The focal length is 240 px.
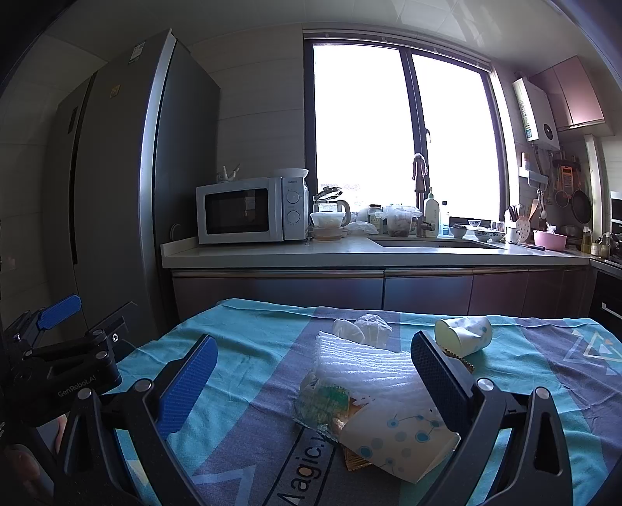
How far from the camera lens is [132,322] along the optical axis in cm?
13.4

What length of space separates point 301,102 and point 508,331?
1384 mm

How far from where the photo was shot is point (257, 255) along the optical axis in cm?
71.8

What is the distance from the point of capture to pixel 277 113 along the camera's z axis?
1119 millimetres

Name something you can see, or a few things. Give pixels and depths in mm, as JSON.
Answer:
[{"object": "kitchen counter", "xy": [350, 253], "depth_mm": 704}, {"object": "microwave", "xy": [248, 210], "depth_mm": 885}, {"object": "green snack wrapper", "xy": [322, 401], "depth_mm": 201}]

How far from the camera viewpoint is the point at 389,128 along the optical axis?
1.22m

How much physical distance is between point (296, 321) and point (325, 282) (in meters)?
0.29

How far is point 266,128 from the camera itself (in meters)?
1.14

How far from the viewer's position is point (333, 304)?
73.5 cm

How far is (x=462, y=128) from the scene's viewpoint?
1.19 metres

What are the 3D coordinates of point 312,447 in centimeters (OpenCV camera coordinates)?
(0.0, 16.6, 17.8)

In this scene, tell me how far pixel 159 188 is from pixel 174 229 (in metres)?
0.18

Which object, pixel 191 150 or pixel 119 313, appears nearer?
pixel 119 313

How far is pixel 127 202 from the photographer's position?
1.956 ft

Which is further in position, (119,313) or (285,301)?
(285,301)

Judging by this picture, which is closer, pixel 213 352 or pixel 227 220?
pixel 213 352

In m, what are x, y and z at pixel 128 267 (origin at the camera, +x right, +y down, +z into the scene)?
(-0.632, -0.007, 0.643)

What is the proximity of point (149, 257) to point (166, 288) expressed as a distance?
5.45 inches
